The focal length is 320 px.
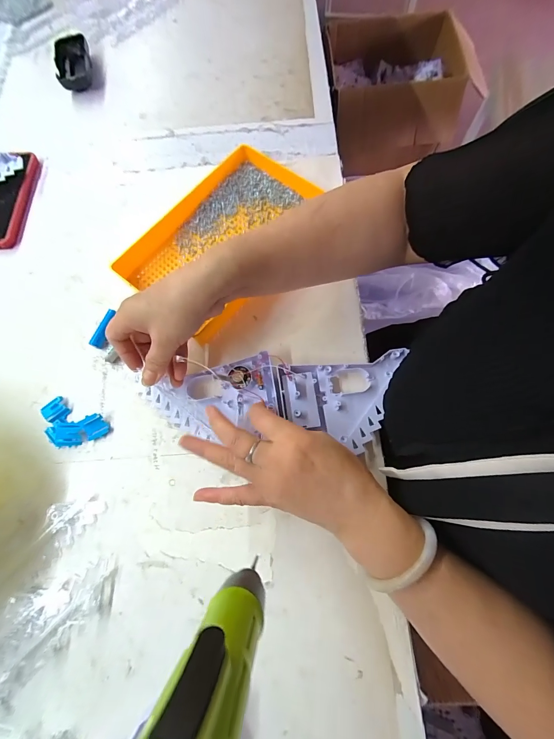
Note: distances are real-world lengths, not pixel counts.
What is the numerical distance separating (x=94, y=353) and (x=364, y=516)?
1.133 ft

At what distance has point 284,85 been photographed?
0.50 metres

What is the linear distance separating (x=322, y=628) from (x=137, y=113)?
0.73 m

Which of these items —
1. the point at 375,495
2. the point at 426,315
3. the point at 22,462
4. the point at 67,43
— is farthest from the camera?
the point at 426,315

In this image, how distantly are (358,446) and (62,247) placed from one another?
462 mm

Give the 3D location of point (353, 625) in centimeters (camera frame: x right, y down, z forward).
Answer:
(7.0, 23.5, 29.0)

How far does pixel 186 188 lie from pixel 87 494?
1.384 feet

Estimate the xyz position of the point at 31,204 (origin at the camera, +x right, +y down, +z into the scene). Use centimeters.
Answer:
(-36.3, -24.5, 46.8)

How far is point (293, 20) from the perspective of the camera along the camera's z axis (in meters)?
0.55

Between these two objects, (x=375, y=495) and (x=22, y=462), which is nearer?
(x=375, y=495)

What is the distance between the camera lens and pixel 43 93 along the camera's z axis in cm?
52.7

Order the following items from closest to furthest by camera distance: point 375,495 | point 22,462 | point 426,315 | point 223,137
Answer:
point 375,495, point 22,462, point 223,137, point 426,315

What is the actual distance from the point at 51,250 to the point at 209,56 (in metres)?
0.42

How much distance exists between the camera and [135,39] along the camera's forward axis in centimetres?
54.8

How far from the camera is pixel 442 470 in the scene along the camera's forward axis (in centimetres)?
23.4

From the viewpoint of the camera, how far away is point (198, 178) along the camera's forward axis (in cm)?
46.6

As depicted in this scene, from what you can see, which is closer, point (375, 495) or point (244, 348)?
point (375, 495)

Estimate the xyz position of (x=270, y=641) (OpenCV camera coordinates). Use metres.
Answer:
(-0.006, 0.248, 0.288)

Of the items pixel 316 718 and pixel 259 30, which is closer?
pixel 316 718

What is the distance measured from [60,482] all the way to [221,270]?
0.950 feet

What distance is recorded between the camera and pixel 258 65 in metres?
0.53

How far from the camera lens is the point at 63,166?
1.563 feet

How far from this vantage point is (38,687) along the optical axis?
284 mm
